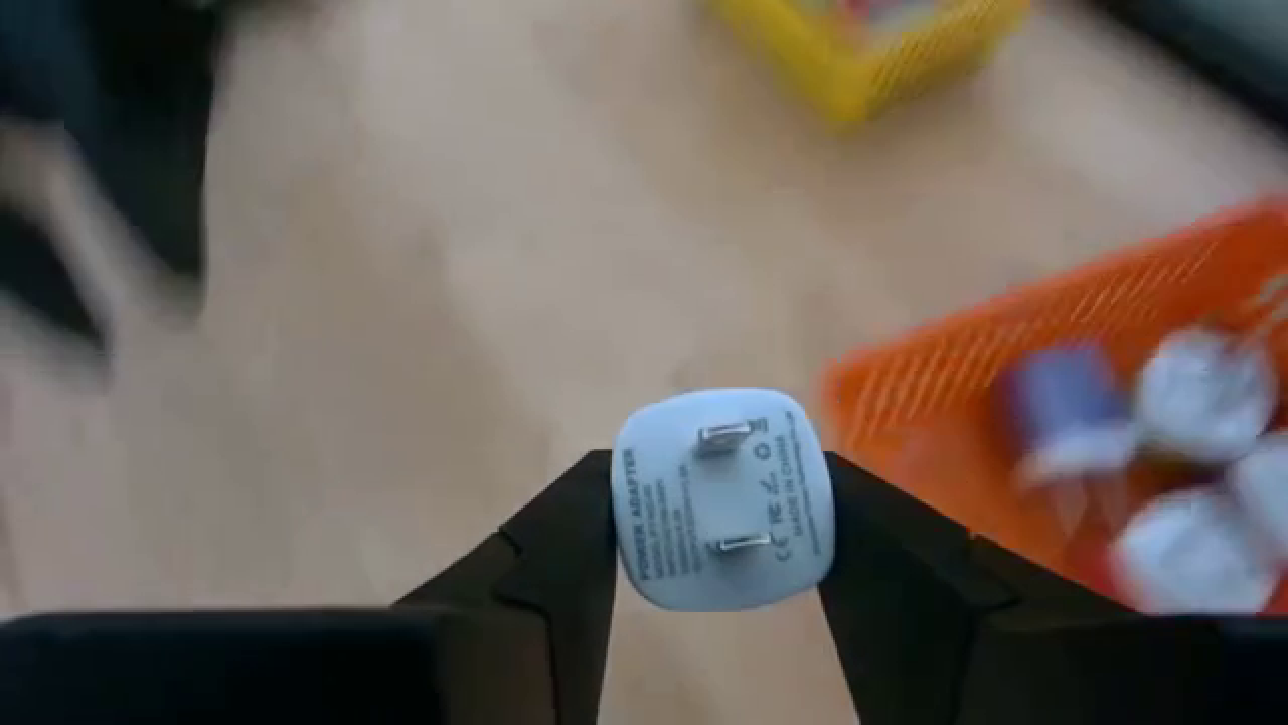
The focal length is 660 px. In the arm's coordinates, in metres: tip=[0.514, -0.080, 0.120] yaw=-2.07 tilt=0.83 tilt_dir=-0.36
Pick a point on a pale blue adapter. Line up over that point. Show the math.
Pale blue adapter: at (719, 500)
Spot straight below the gripper: (707, 476)
Offset right in the image ≈ 0.003 m
Offset up in the image ≈ -0.009 m
Image right, in the arm's axes = (cos(yaw), sin(yaw)) = (cos(-2.07), sin(-2.07)) = (-0.479, -0.878)
Image up, in the arm's axes = (-sin(yaw), cos(yaw)) = (0.878, -0.479)
Move = offset right × image right + offset up × image up = 0.003 × (-0.479, -0.878) + (-0.009) × (0.878, -0.479) = (-0.009, 0.002) m
New position = tip + move = (0.514, -0.080) + (-0.009, 0.002) = (0.505, -0.078) m
Length of the move = √((-0.009)² + 0.002²) = 0.009 m
Lined up already (within 0.02 m)? 0.009 < 0.02, so yes
